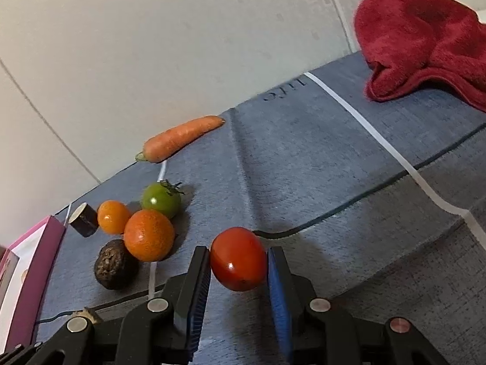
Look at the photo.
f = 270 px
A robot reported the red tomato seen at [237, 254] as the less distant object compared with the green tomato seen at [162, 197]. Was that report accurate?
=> Yes.
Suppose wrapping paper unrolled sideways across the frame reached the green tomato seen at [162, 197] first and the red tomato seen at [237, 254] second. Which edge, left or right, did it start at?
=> Left.
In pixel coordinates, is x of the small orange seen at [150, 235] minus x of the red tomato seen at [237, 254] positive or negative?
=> Negative.
